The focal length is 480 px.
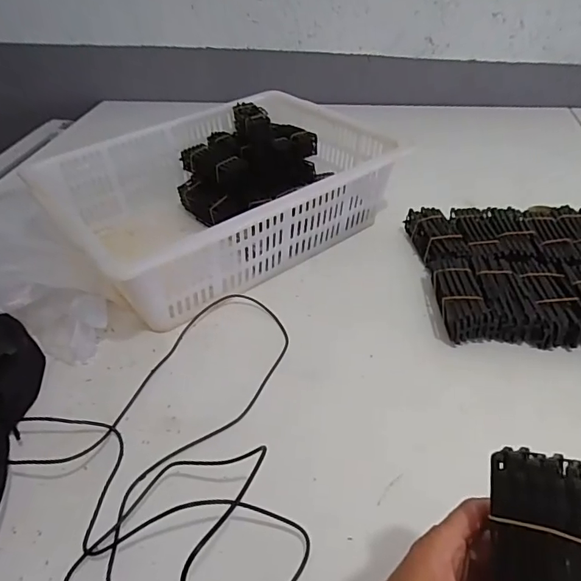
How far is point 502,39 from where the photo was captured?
111.8 centimetres

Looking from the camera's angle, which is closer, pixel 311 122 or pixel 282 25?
pixel 311 122

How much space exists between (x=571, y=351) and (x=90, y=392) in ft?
1.877

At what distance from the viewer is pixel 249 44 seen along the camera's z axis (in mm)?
1242

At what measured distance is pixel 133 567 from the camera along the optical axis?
1.342ft

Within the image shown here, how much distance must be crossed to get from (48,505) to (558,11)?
1.310 m

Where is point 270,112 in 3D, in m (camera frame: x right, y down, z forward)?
(-0.037, -0.331, 0.897)

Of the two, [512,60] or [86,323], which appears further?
[512,60]

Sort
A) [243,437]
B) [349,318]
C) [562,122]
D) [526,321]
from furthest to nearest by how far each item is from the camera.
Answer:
[562,122], [349,318], [526,321], [243,437]

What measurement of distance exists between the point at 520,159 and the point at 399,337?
59.8cm

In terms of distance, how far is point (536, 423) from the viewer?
50.0 cm

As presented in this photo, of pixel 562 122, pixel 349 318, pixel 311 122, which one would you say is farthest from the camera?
pixel 562 122

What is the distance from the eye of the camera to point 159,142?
0.847 meters

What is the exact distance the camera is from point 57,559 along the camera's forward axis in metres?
0.424

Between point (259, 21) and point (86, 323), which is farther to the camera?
point (259, 21)

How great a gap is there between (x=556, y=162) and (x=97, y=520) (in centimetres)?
99.1

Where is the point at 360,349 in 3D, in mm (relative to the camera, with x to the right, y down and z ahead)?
(87, 73, 593)

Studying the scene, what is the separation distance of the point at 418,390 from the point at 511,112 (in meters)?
0.933

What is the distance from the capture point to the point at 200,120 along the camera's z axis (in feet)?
2.894

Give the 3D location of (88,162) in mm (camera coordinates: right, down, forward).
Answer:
(-334, -212, 795)

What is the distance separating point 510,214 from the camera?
73.3cm

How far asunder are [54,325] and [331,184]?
424 mm

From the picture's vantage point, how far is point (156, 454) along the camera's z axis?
1.621 ft
